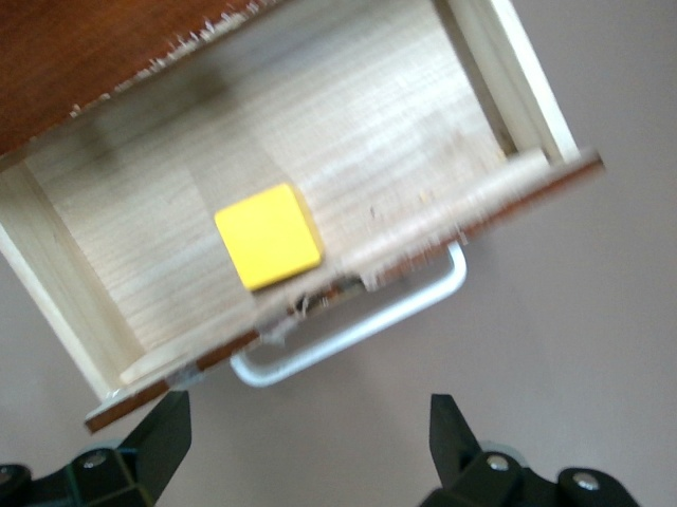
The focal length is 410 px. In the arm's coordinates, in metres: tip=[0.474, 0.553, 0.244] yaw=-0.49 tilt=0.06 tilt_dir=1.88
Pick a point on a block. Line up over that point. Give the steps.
Block: at (267, 235)
Going straight down, the gripper lands at: (329, 335)
Offset right in the image ≈ -0.034 m
Offset up in the image ≈ 0.066 m
Image right, in the arm's axes = (cos(yaw), sin(yaw)) = (cos(-0.49), sin(-0.49)) = (0.882, -0.471)
Image up, in the arm's axes = (-sin(yaw), cos(yaw)) = (0.471, 0.882)
Move = offset right × image right + offset up × image up = -0.034 × (0.882, -0.471) + 0.066 × (0.471, 0.882) = (0.001, 0.074) m
Goal = tip + move = (0.474, 0.553) + (0.001, 0.074) = (0.475, 0.627) m
Distance to move = √(0.001² + 0.074²) = 0.074 m
Lined up before the move (within 0.02 m)? 0.074 ≥ 0.02, so no
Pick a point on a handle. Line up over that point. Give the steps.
Handle: at (363, 327)
Going straight down, the gripper lands at: (329, 335)
Offset right in the image ≈ 0.021 m
Offset up in the image ≈ 0.005 m
Image right, in the arm's axes = (cos(yaw), sin(yaw)) = (cos(-0.49), sin(-0.49)) = (0.882, -0.471)
Image up, in the arm's axes = (-sin(yaw), cos(yaw)) = (0.471, 0.882)
Move = offset right × image right + offset up × image up = 0.021 × (0.882, -0.471) + 0.005 × (0.471, 0.882) = (0.021, -0.005) m
Goal = tip + move = (0.474, 0.553) + (0.021, -0.005) = (0.495, 0.548) m
Distance to move = √(0.021² + (-0.005)²) = 0.022 m
Lined up before the move (within 0.02 m)? 0.022 ≥ 0.02, so no
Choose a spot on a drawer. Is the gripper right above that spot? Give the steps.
Drawer: at (370, 127)
Going straight down, the gripper lands at: (329, 335)
Offset right in the image ≈ 0.028 m
Offset up in the image ≈ 0.136 m
Image right, in the arm's axes = (cos(yaw), sin(yaw)) = (cos(-0.49), sin(-0.49)) = (0.882, -0.471)
Image up, in the arm's axes = (-sin(yaw), cos(yaw)) = (0.471, 0.882)
Move = offset right × image right + offset up × image up = 0.028 × (0.882, -0.471) + 0.136 × (0.471, 0.882) = (0.089, 0.107) m
Goal = tip + move = (0.474, 0.553) + (0.089, 0.107) = (0.563, 0.660) m
Distance to move = √(0.089² + 0.107²) = 0.139 m
Lined up (within 0.02 m)? 0.139 ≥ 0.02, so no
